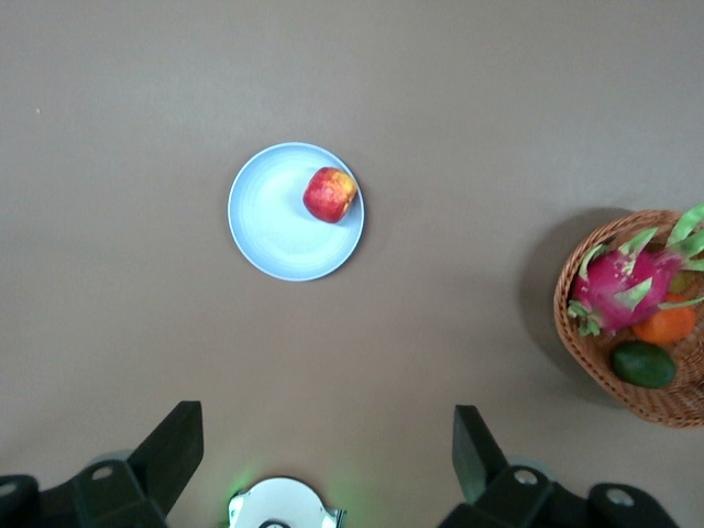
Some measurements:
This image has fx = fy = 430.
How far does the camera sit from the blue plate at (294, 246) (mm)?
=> The blue plate at (294, 246) sits about 646 millimeters away.
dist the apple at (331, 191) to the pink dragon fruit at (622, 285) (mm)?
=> 379 millimeters
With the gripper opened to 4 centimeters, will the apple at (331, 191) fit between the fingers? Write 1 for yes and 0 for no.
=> 0
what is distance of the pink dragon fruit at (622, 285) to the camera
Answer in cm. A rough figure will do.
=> It's roughly 52 centimeters from the lens.
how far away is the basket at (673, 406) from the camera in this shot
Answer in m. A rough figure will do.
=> About 0.62 meters.
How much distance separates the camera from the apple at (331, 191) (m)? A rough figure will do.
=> The camera is 0.56 meters from the apple at (331, 191).
